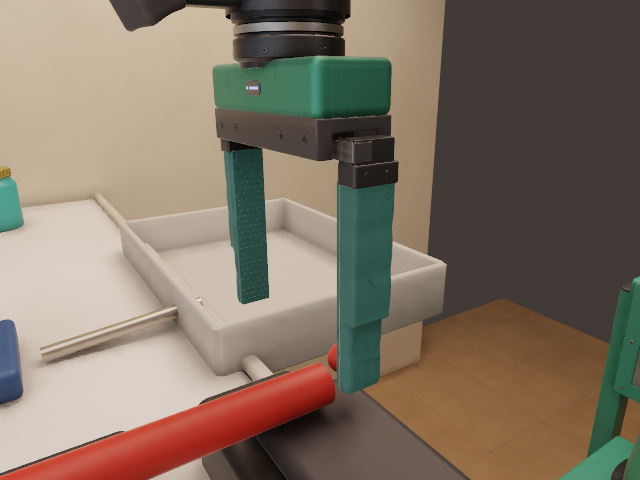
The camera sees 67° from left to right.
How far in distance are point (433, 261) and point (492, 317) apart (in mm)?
2180

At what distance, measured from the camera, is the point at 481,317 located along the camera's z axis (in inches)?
105.95

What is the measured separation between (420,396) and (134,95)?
1.561 meters

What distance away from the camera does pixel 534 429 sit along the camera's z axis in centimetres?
183.3

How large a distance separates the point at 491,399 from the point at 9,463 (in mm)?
1923

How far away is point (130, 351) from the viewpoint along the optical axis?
0.579 m

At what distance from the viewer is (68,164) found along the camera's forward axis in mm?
1260

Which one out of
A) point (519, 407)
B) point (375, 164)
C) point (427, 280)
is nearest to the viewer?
point (375, 164)

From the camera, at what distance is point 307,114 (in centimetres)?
23.1

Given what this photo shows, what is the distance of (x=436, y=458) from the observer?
0.307 meters

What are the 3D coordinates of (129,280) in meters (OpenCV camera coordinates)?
(-0.307, 0.065, 0.783)

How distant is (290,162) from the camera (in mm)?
1615

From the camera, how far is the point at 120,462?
0.266 meters

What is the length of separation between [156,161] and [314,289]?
81.3 centimetres

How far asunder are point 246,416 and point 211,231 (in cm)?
71.3

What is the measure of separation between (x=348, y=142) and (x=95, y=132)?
48.52 inches

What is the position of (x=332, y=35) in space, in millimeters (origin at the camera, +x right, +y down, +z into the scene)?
(7, -110, 261)

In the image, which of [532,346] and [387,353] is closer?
[387,353]

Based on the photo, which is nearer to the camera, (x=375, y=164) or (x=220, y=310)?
(x=375, y=164)

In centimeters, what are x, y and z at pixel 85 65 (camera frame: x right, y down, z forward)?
(-58.9, -43.9, 122.2)

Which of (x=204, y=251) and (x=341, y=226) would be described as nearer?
(x=341, y=226)

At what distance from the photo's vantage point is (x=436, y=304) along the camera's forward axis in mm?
695

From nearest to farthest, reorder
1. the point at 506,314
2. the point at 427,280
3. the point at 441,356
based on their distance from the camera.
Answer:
the point at 427,280 < the point at 441,356 < the point at 506,314
